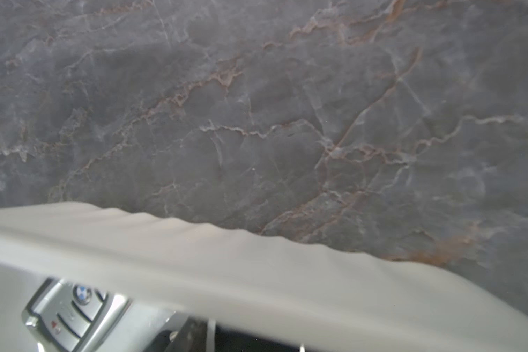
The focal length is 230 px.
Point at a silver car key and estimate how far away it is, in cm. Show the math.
Location: (70, 315)
Opposite edges: (38, 290), (104, 338)
Span in pixels = √((104 - 38)² + (338 - 290)²) = 82 px
Physical span ≈ 4.1 cm
Depth = focal length · physical span / span in pixels = 230 · 4.1 / 82 = 11.5 cm
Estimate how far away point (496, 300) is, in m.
0.085
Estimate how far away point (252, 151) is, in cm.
10.3
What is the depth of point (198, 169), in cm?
10.9
